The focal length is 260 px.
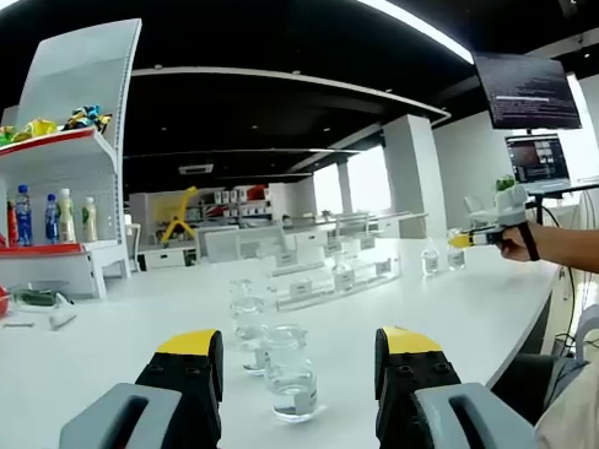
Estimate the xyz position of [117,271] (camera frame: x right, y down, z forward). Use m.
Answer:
(-0.793, 0.222, 0.921)

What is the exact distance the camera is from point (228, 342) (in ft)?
1.223

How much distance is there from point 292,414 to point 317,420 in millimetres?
24

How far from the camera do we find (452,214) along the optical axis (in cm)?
506.7

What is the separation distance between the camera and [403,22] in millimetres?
1786

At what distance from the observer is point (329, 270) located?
573 mm

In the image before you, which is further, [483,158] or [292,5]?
[483,158]

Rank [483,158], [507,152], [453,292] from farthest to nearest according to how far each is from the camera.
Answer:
[483,158], [507,152], [453,292]

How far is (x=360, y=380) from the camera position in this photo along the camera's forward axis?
24.4cm

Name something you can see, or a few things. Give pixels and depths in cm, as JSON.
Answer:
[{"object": "rack", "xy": [333, 281], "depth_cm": 55.9}, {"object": "bottle", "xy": [292, 371], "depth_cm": 20.0}]

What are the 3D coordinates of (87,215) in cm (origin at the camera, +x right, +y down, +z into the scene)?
(-81.4, -1.8, 75.6)

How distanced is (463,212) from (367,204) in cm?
222.2

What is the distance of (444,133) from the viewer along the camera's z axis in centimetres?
498.5

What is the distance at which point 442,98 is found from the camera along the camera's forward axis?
12.590 feet

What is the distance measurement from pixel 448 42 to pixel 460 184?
3604mm

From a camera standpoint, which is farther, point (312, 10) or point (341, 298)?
point (312, 10)

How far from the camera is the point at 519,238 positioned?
0.365 metres

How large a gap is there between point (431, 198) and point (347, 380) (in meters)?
4.739
